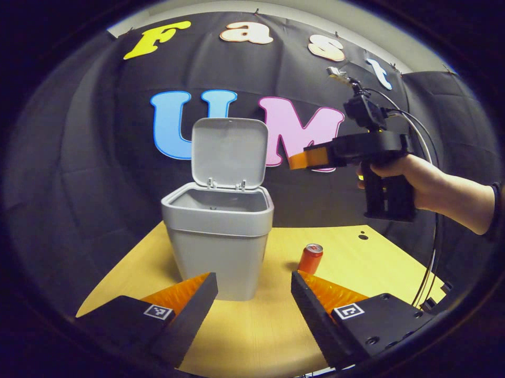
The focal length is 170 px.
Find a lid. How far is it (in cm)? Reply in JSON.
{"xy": [229, 139], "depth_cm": 38.5}
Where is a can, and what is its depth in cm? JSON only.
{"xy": [313, 251], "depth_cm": 43.5}
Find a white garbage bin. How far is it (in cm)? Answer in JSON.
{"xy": [231, 166], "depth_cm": 41.4}
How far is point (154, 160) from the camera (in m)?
0.572
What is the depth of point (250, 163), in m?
0.415
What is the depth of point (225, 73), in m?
0.465
